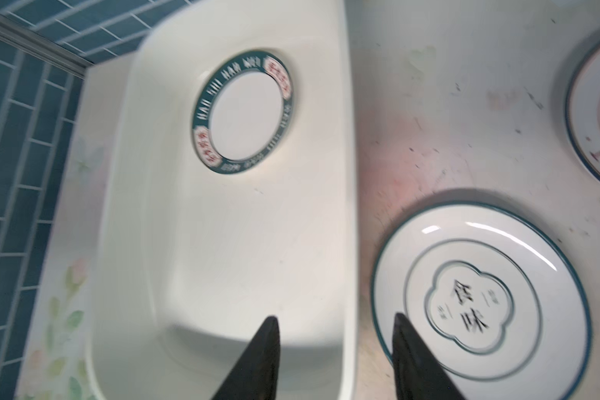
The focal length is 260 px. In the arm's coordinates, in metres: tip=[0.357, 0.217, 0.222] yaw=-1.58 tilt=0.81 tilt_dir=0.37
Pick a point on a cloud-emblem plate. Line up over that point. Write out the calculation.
Cloud-emblem plate: at (476, 298)
Going straight down, the gripper lands at: (397, 279)
Gap right in the image ~ 0.073 m
Gap up in the image ~ -0.016 m
Image right, in the arm's axes = (cos(yaw), sin(yaw)) = (cos(-1.58), sin(-1.58)) = (-0.009, -1.000)
Image up, in the arm's axes = (-sin(yaw), cos(yaw)) = (1.000, -0.009)
Move = gap right * image right + gap up * image up = 0.073 * (-0.009, -1.000) + (-0.016) * (1.000, -0.009) = (-0.017, -0.073) m
Goal = tip + move = (0.357, 0.217) + (-0.017, -0.073) = (0.340, 0.144) m
Distance to move = sqrt((-0.017)**2 + (-0.073)**2) = 0.075 m
Lined up already (within 0.02 m)? 0.075 >= 0.02, so no
